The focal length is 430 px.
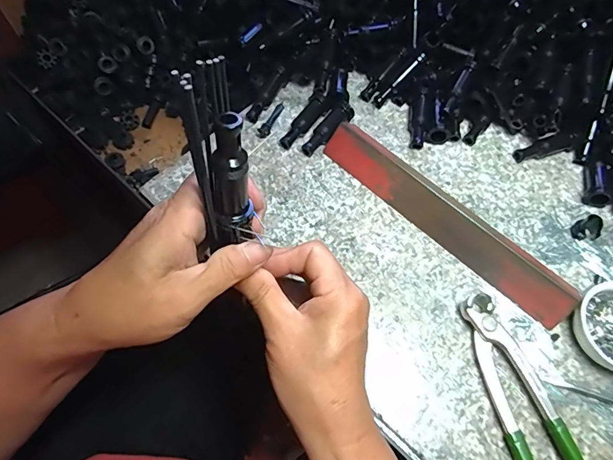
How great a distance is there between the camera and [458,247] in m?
0.39

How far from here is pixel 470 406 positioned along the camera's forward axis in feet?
1.08

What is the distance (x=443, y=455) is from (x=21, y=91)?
50.8 cm

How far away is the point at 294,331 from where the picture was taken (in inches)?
9.64

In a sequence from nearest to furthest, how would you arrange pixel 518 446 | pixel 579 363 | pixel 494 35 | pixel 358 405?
1. pixel 358 405
2. pixel 518 446
3. pixel 579 363
4. pixel 494 35

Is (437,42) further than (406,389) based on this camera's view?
Yes

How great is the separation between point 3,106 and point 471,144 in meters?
0.48

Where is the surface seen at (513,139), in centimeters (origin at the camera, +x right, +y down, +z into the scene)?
(22.3, -9.7, 45.1)

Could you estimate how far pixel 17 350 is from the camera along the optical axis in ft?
0.78

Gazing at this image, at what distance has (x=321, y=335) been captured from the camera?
0.24 m

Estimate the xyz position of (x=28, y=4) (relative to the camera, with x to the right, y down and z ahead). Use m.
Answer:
(-0.301, -0.244, 0.461)

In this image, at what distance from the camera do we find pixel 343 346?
9.30 inches

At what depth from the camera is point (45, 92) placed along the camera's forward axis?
47.1 cm

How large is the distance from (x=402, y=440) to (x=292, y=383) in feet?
0.46

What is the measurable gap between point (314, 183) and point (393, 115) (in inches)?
4.91

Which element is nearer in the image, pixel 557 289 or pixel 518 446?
pixel 518 446

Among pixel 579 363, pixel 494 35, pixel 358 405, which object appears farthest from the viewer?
pixel 494 35

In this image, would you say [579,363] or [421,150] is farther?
[421,150]

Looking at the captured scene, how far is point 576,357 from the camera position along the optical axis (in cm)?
35.2

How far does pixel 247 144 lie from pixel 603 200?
35.7 centimetres

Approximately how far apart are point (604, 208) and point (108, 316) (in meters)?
0.45

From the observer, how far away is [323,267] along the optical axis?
0.26 metres

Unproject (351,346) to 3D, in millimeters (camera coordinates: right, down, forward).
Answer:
(25, 65, 238)
